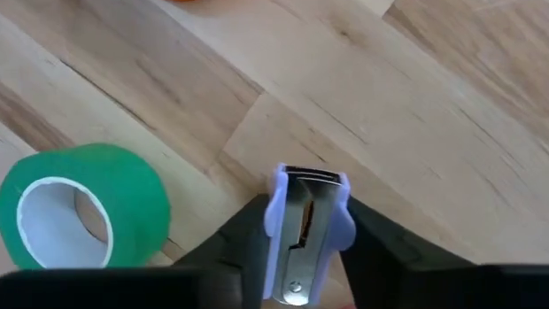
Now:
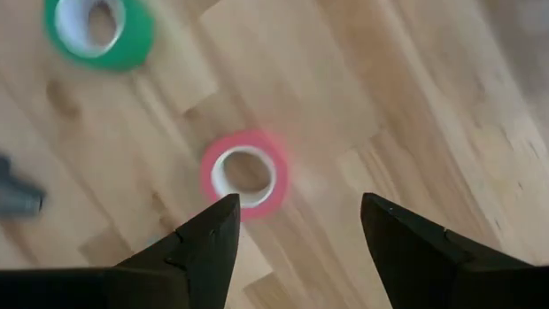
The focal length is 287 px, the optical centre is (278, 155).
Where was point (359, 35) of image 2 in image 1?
[535, 74]
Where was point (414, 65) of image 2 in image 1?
out of view
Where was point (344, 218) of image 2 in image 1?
out of view
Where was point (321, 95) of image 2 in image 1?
[488, 206]
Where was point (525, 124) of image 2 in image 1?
out of view
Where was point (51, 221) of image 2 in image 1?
out of view
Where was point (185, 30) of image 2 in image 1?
[211, 174]
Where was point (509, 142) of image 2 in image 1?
out of view
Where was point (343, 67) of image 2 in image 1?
[518, 144]
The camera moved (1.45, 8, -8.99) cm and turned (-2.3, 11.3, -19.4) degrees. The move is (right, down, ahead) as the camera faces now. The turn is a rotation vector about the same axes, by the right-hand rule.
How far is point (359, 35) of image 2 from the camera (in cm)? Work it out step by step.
Same point in image 1: (535, 74)
Lens distortion: small
Corrected for the turn = (535, 74) rotated by (2.3, -11.3, 19.4) degrees = (461, 144)
Shift in y = 144 - 35 = 109 px
Pixels from centre = 144 - 155 = -11 px
Depth = (focal length * move down - pixels from centre * move ahead) / shift = (287 * 8 - (-11) * (-8.99)) / 109 = (2296 - 98.89) / 109 = 2197.11 / 109 = 20.2 cm
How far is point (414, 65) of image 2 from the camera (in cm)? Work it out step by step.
Same point in image 1: out of view, so can't triangulate
Depth ~ 20.2 cm
